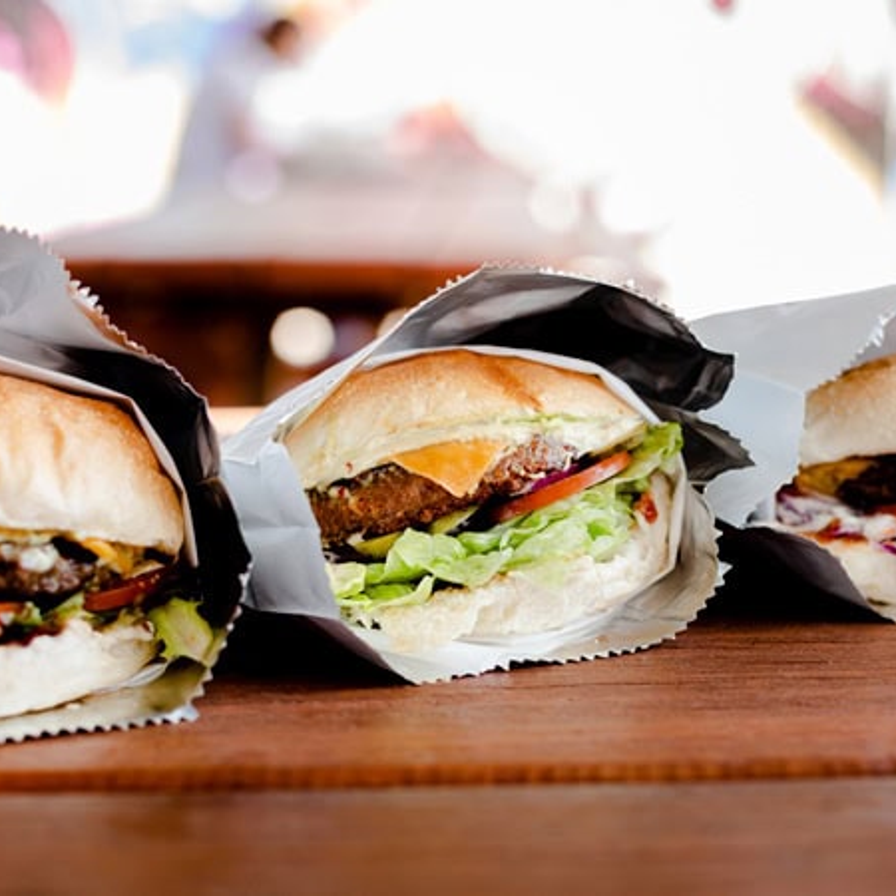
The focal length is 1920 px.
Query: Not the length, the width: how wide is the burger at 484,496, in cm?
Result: 10.8
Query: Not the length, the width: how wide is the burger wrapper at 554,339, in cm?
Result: 15.3
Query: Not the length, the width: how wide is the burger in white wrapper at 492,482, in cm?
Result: 13.9
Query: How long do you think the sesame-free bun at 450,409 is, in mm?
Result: 101
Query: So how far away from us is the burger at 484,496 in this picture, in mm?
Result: 559
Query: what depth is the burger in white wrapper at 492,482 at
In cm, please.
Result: 55.6
